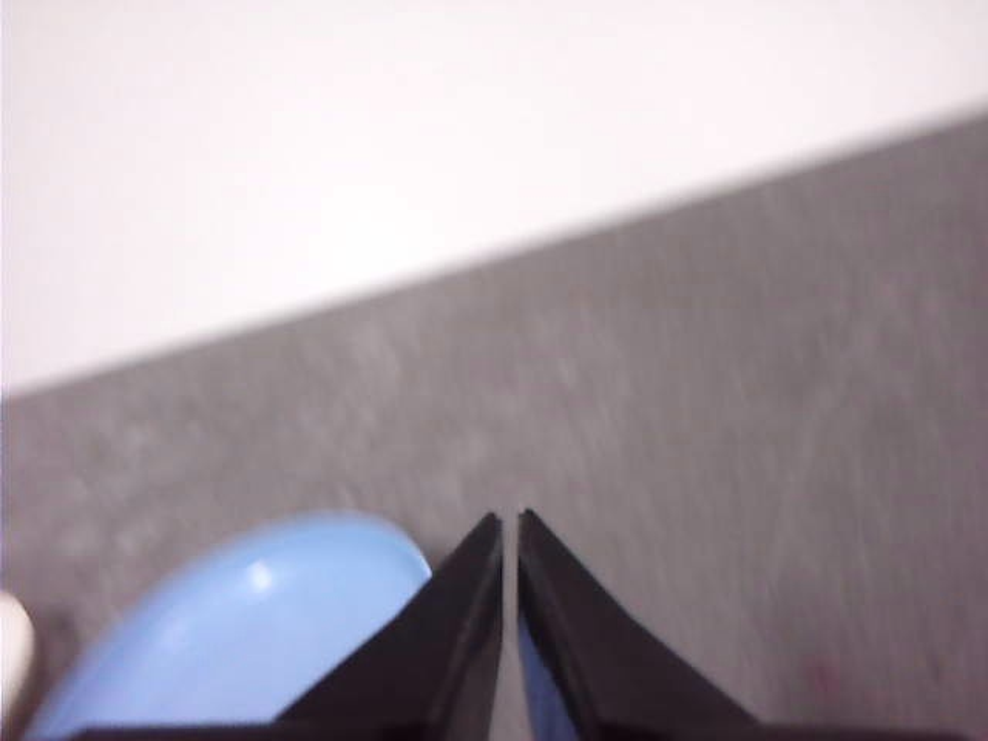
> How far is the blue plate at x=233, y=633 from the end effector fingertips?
308 millimeters
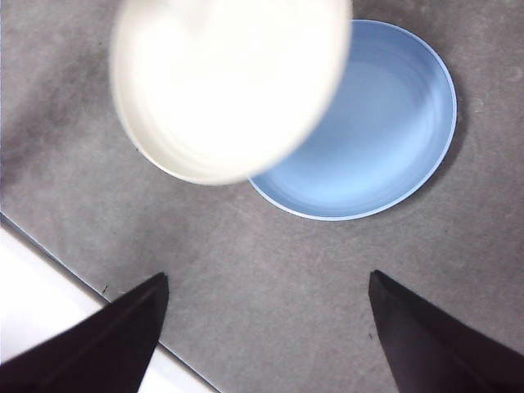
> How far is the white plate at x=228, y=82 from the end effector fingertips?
202 millimeters
